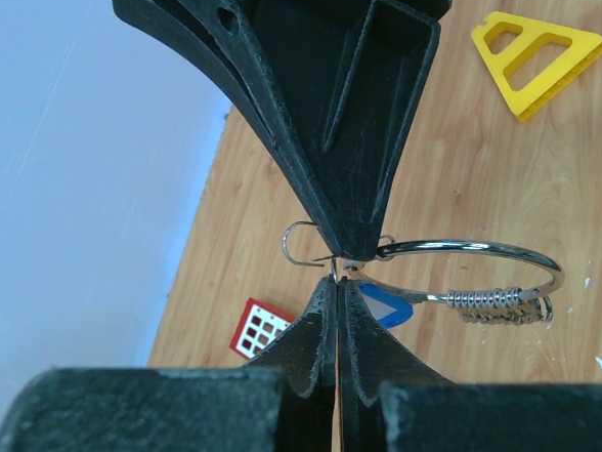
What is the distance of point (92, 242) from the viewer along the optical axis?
649 millimetres

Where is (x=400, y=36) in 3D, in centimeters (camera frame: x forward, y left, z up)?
(14.1, -3.2, 6.1)

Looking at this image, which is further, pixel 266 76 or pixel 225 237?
pixel 225 237

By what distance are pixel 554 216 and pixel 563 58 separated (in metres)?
0.15

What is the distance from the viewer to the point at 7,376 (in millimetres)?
583

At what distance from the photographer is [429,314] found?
1.334 feet

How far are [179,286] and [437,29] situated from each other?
621 millimetres

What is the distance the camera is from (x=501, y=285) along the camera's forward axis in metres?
0.37

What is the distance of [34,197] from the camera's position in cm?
59.8

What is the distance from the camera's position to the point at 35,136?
597mm

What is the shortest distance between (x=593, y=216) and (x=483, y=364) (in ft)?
0.50

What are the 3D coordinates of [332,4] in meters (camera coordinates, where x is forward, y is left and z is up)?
(0.137, -0.010, 0.068)

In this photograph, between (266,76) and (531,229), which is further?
(531,229)

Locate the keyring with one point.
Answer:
(475, 249)

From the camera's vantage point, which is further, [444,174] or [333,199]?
[444,174]

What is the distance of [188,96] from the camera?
74.7 centimetres

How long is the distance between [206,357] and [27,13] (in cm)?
48.9

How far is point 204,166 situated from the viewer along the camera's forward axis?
77.1 cm
